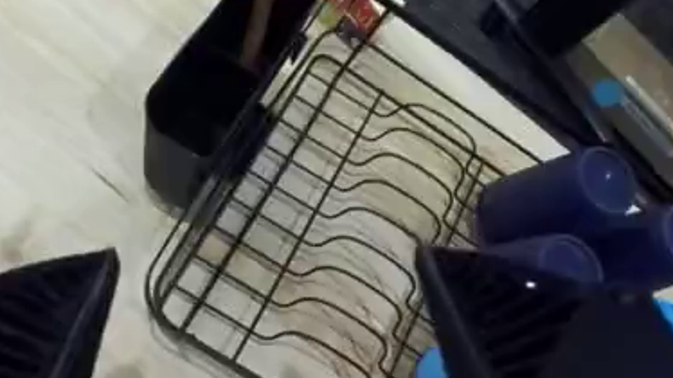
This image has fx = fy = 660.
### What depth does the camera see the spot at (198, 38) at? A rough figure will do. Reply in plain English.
40 centimetres from the camera.

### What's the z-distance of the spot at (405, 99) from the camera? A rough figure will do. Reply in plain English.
61 centimetres.

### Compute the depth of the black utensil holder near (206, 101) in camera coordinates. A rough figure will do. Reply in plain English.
It's about 48 centimetres away.

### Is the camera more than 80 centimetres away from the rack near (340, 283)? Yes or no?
no

